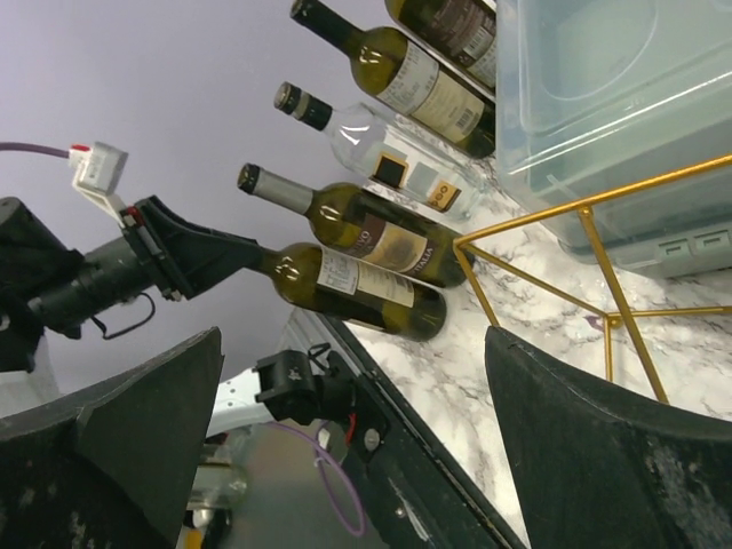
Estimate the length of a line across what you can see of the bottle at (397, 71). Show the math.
Actual span: about 6.9 cm
Edges: (377, 98), (417, 46)
Span in pixels = sqrt((417 - 377)^2 + (98 - 46)^2) = 66 px
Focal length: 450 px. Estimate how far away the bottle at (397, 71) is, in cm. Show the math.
Distance = focal length * actual span / span in pixels = 450 * 6.9 / 66 = 47.0 cm
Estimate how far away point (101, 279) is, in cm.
40.0
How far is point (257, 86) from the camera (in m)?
0.72
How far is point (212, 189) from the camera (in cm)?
75.0
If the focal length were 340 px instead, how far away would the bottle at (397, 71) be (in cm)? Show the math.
Distance = focal length * actual span / span in pixels = 340 * 6.9 / 66 = 35.5 cm
